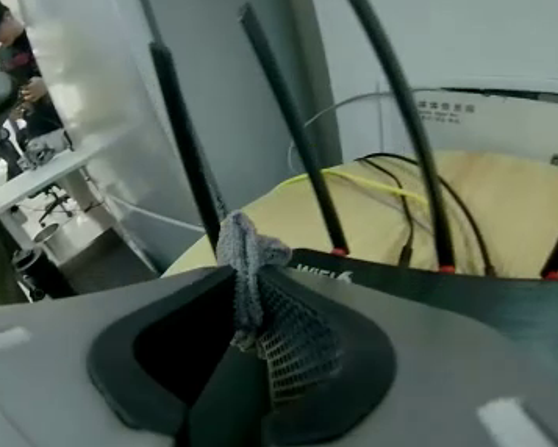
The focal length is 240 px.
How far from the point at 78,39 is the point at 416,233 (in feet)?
1.650

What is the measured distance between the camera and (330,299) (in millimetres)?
85

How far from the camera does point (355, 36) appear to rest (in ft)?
0.974

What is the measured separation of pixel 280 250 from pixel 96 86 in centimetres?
37.3

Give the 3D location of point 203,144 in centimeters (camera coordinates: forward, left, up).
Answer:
(31.6, 10.9, 11.1)

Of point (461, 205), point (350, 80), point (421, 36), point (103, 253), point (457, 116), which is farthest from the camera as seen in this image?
point (103, 253)

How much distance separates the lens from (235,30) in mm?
313

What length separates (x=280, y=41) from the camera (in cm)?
44.9

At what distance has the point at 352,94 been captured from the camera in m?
0.377

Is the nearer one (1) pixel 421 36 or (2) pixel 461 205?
(2) pixel 461 205

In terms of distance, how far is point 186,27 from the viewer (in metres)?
0.230

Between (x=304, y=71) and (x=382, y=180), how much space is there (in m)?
0.474

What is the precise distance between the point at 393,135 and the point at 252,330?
0.398m

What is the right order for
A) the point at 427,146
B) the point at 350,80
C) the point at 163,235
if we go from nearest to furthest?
the point at 427,146 < the point at 350,80 < the point at 163,235

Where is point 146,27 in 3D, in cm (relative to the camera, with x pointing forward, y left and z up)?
(18.3, 15.4, 21.8)

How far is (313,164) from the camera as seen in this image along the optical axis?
5.87 inches

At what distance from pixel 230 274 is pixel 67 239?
185.3cm

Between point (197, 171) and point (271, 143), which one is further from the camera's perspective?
point (271, 143)

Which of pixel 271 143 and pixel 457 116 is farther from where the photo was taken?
pixel 271 143

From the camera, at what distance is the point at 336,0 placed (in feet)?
0.872

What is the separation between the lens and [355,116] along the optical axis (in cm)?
40.4

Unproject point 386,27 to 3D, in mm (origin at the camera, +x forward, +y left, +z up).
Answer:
(260, -174, 279)

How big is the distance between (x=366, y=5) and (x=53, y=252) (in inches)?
76.27
